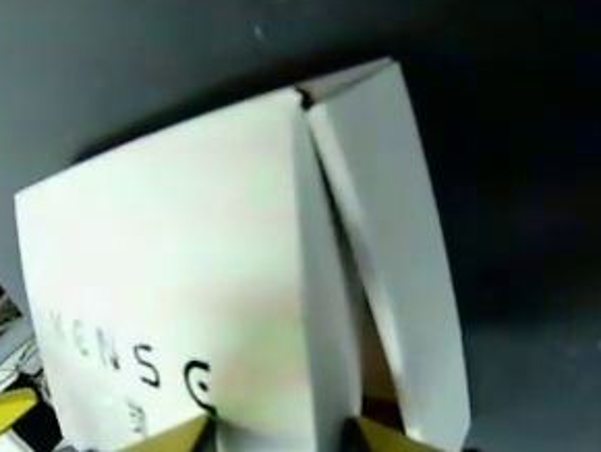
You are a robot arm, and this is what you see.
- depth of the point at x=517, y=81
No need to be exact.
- ~0.09 m
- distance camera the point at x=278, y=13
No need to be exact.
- ~0.11 m
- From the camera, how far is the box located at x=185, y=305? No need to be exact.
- ~0.10 m
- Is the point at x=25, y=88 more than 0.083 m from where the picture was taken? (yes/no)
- Yes
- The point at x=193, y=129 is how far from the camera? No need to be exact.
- ~0.10 m
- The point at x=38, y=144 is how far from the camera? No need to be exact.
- ~0.23 m
